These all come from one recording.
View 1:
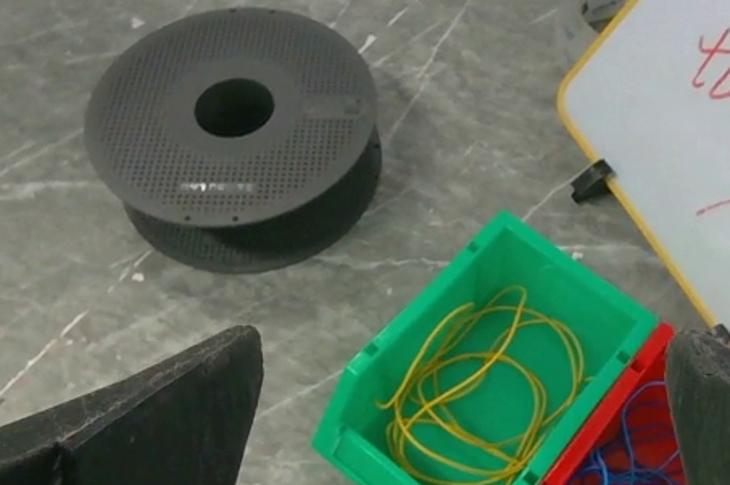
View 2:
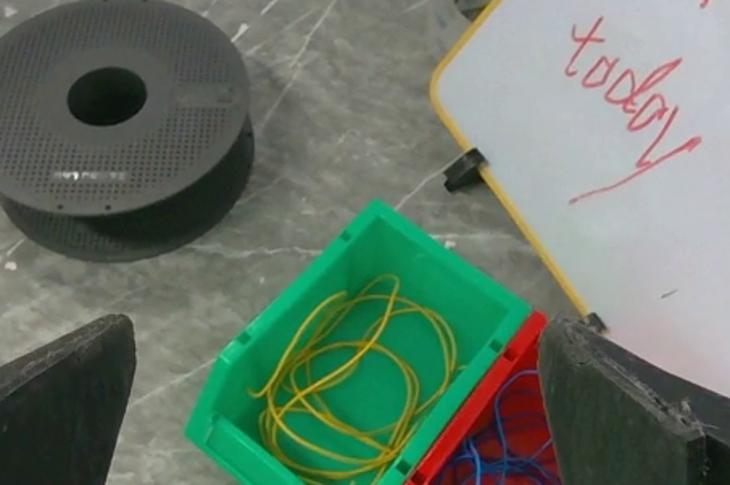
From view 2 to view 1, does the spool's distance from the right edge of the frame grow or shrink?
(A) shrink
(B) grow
A
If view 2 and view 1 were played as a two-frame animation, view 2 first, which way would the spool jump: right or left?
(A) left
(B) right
B
